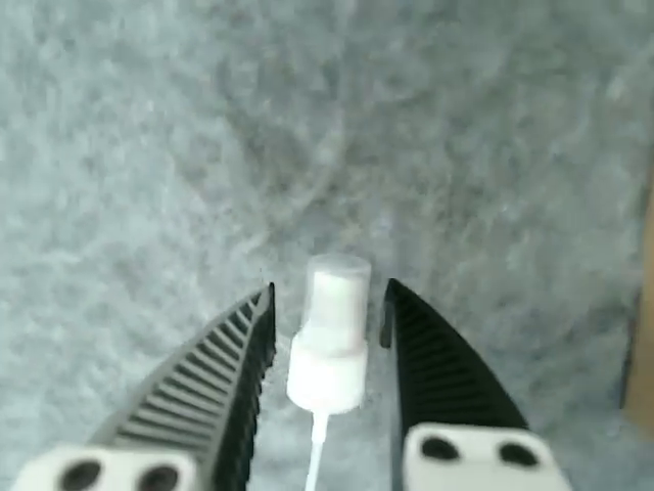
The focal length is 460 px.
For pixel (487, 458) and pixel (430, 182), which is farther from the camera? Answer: pixel (430, 182)
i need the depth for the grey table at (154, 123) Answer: 4.8 inches
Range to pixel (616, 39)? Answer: 4.4 inches
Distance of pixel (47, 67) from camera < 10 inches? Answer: yes
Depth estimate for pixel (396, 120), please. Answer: 4.7 inches
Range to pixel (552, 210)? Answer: 5.0 inches
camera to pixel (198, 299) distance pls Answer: 5.5 inches
